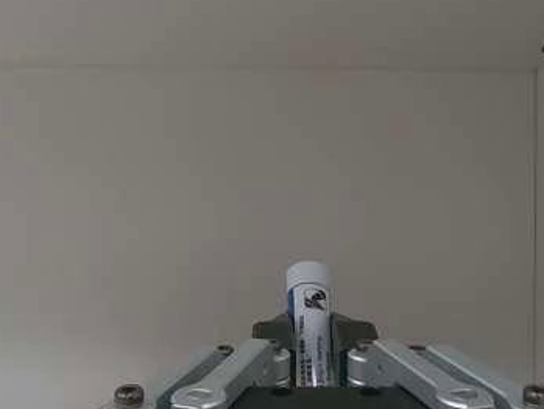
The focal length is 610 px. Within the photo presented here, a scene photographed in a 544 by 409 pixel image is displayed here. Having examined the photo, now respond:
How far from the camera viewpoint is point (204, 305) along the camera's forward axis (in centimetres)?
37.4

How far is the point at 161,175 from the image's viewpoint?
37.7 centimetres

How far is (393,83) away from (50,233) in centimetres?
22.9

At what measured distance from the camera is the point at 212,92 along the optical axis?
14.86 inches

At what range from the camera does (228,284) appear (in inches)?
14.68

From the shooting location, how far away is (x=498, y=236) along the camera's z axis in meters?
0.361

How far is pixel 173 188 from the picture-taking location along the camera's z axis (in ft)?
1.235

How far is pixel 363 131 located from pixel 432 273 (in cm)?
9.4

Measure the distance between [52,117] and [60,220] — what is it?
0.212 feet

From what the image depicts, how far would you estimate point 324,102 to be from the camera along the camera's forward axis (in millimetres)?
373

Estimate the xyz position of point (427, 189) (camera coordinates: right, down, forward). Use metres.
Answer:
(0.094, -0.009, 0.366)

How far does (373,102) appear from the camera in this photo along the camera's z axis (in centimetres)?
37.1

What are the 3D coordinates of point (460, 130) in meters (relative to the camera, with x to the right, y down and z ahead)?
(0.114, -0.045, 0.366)

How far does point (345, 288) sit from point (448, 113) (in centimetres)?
12.2

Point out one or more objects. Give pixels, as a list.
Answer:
- small white tube (307, 314)
